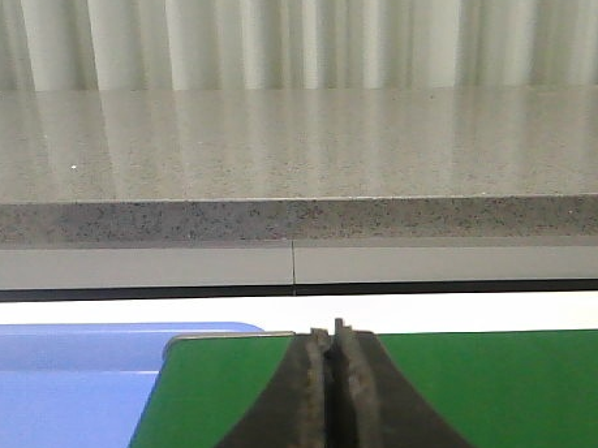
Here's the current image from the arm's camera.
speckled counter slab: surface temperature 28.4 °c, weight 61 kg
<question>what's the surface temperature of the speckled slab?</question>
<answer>28.4 °c</answer>
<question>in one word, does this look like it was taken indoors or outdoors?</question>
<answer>indoors</answer>
<question>Identify the one closer to the camera: the spot at (538,412) or the blue tray at (42,388).</question>
<answer>Looks like the spot at (538,412).</answer>
<question>Tell me how far it is between point (555,168) and the spot at (538,412). A rough figure will do.</question>
<answer>The distance is about 36 cm.</answer>
<question>What's the as-the-crow-flies distance from the blue tray at (42,388) to point (474,356)? A rough figure will do.</question>
<answer>Around 30 cm, point to point.</answer>
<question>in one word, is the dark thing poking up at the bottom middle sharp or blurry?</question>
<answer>blurry</answer>
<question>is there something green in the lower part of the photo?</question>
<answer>yes, there's a big flat green area there.</answer>
